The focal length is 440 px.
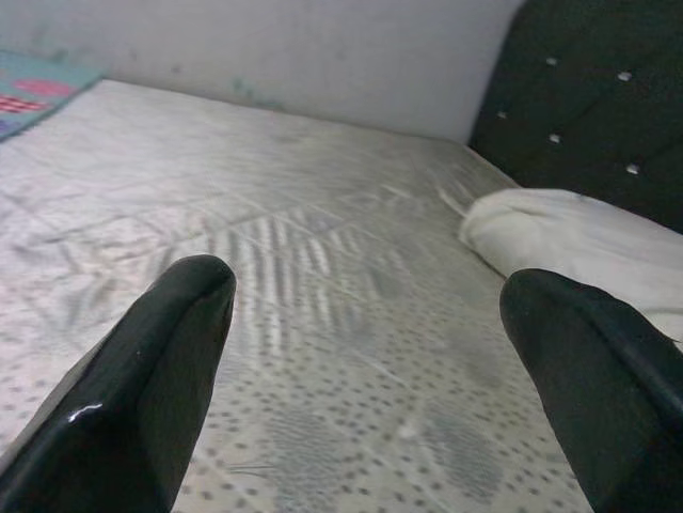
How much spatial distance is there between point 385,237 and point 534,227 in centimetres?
25.7

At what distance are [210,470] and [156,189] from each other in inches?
21.57

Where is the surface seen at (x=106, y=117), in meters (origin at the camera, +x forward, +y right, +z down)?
(1.025, -0.571, -0.328)

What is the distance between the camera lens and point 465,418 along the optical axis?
0.46 metres

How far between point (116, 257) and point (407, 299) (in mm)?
406

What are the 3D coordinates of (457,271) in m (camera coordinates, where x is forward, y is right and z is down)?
(0.758, 0.199, 0.031)

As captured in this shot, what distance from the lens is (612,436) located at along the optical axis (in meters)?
0.07

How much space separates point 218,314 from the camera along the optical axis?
9.1cm

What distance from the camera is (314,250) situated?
27.49 inches

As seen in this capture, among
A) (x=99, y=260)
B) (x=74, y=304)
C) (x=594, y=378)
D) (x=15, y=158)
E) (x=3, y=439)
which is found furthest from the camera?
(x=15, y=158)

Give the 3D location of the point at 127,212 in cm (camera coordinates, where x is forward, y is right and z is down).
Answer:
(67.3, -34.1, -6.6)

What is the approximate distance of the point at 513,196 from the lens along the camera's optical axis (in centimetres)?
81.9

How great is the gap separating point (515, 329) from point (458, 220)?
2.997ft

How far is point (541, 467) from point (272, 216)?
0.55 m

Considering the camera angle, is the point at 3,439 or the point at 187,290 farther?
the point at 3,439

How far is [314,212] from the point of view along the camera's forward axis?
32.66 inches

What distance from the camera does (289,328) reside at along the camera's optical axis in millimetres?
522

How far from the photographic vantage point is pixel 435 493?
0.38 m

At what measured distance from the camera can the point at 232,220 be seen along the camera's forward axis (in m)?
0.72

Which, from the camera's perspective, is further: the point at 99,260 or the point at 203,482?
the point at 99,260

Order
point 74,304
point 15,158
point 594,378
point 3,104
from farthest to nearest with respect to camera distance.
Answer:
1. point 3,104
2. point 15,158
3. point 74,304
4. point 594,378

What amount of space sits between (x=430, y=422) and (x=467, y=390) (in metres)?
0.08

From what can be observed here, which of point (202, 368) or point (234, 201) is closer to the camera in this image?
point (202, 368)
